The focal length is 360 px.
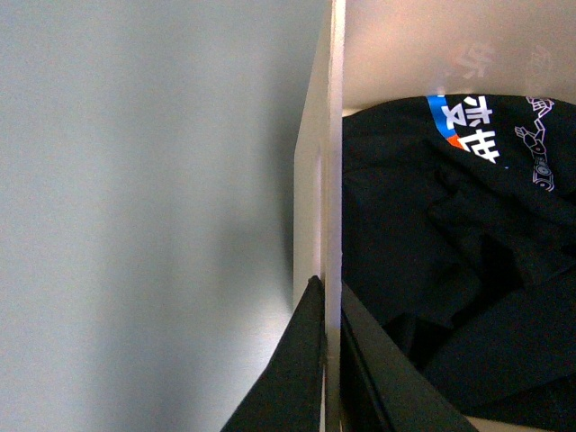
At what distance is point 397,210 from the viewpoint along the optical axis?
0.291m

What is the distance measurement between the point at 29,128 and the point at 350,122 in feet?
1.008

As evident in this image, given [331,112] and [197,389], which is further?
[197,389]

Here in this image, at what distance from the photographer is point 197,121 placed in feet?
1.182

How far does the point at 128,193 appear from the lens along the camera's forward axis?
1.137 ft

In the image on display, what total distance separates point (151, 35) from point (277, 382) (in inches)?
15.66

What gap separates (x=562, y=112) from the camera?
28.5cm

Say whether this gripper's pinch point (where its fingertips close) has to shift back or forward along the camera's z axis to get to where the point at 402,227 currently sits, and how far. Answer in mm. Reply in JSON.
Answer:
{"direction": "forward", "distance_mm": 187}

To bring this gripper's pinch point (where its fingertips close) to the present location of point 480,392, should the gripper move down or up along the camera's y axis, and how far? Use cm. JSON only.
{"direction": "down", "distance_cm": 10.4}

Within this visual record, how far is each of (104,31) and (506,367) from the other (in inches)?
18.53

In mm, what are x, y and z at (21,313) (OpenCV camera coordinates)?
(-244, 85, 325)

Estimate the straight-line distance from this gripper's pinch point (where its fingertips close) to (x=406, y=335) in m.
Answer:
0.198

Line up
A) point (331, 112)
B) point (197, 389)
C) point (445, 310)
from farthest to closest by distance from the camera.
point (197, 389) → point (445, 310) → point (331, 112)

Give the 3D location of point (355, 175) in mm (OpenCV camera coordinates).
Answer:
(54, -36, 289)

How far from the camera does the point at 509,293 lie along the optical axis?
0.895 feet

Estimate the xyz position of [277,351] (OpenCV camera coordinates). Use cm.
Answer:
(-0.2, 2.5, 7.0)

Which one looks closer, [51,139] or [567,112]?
[567,112]

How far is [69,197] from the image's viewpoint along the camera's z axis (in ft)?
1.120

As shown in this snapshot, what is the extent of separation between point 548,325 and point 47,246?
1.417 feet

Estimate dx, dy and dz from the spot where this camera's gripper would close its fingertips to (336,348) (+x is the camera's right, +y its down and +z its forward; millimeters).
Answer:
(2, 7, -23)

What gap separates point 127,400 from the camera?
1.062 feet

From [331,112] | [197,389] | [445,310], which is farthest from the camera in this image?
[197,389]

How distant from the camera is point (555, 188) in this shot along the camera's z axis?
286mm

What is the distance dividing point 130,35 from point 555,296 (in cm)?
45.1

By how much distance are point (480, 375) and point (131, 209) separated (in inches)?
12.92

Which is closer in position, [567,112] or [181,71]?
[567,112]

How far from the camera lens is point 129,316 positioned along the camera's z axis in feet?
1.092
